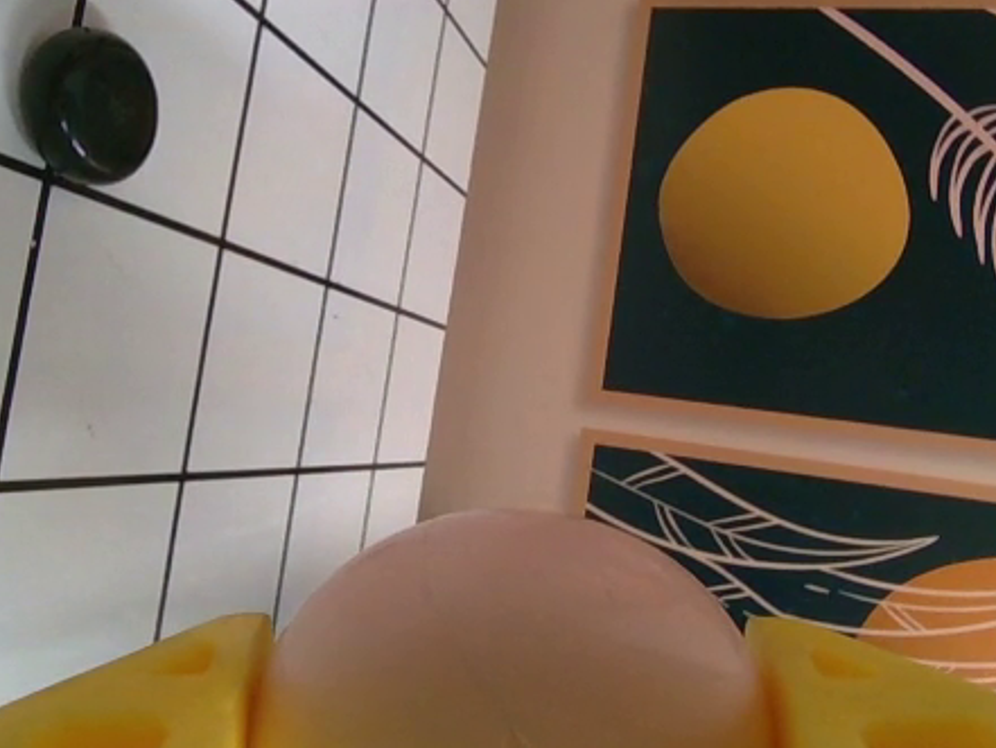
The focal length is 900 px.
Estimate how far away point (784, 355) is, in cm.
66.0
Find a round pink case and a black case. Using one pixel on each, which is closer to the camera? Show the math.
Round pink case: pixel (511, 703), depth ≈ 7.4 cm
Black case: pixel (89, 102), depth ≈ 27.4 cm
Depths: 7.4 < 27.4
Closer: round pink case
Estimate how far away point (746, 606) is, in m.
0.65
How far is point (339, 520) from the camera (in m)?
0.53
